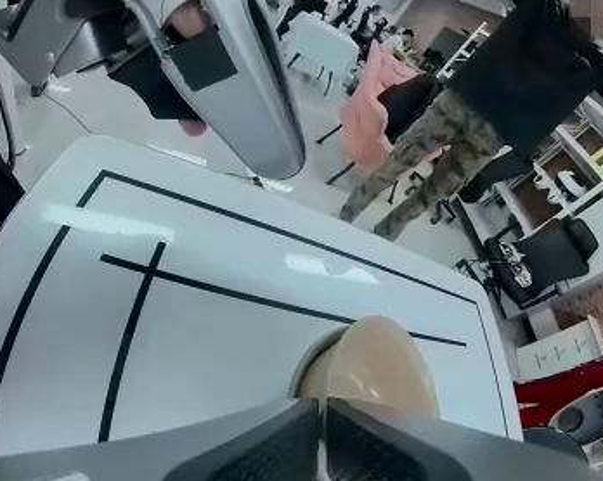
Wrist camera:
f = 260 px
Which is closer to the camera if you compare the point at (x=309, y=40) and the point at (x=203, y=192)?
the point at (x=203, y=192)
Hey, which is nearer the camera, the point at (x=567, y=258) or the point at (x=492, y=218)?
the point at (x=567, y=258)
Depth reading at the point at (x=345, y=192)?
about 1.85 metres
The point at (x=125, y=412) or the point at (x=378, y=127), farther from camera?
the point at (x=378, y=127)
